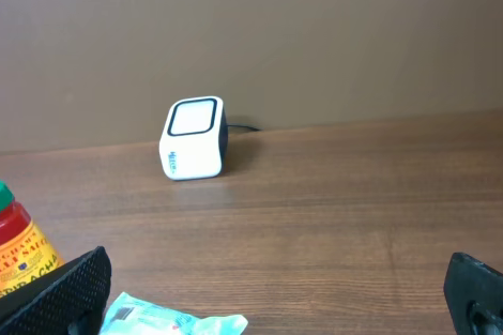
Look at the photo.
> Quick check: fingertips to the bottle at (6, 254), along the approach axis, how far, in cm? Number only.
10.7
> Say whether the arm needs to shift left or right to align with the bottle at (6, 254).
left
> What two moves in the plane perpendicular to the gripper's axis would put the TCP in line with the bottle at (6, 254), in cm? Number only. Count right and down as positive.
-18.5, 9.6
